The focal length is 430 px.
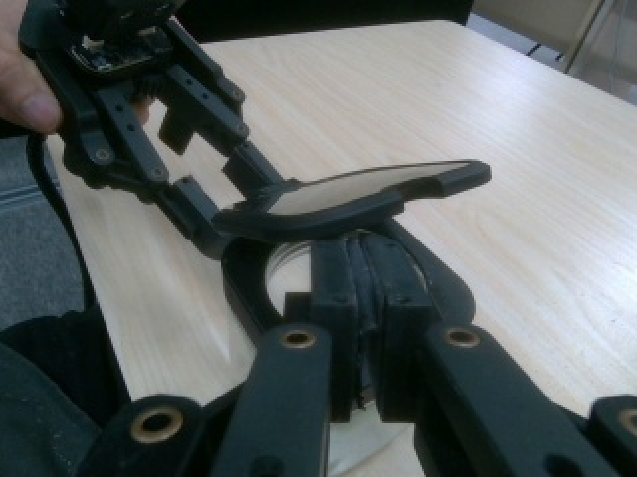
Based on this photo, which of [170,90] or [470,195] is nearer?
[170,90]

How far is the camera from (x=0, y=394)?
261 mm

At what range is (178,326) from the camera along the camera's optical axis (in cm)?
22.5

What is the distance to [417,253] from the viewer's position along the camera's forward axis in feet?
0.519

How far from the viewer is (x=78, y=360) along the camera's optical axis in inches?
11.15

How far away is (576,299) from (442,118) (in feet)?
0.744

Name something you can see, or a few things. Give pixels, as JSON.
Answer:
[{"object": "windowed lid", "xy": [359, 195]}]

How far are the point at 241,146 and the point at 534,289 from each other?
0.200m

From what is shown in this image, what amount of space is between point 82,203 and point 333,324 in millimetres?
264

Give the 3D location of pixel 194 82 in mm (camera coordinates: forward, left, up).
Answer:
(214, 62, 78)

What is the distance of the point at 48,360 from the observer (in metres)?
0.282

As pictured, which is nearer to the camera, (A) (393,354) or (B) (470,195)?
(A) (393,354)

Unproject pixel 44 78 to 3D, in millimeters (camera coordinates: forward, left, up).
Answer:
(170, 109, 64)

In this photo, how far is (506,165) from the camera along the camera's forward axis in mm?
378

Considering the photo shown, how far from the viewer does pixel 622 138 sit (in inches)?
17.51

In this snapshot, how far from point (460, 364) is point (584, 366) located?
21.7 cm

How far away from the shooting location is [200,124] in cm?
22.1

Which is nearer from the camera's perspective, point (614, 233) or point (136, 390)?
point (136, 390)
